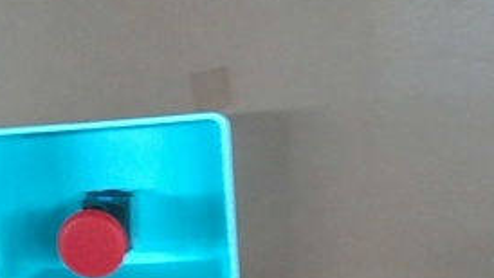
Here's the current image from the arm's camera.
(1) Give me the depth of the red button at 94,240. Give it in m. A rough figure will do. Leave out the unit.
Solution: 0.38
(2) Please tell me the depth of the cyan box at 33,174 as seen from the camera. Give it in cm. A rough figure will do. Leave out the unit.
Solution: 46
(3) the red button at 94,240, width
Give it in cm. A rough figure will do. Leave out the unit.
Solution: 4
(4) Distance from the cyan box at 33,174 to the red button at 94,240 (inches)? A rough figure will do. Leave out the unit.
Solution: 4
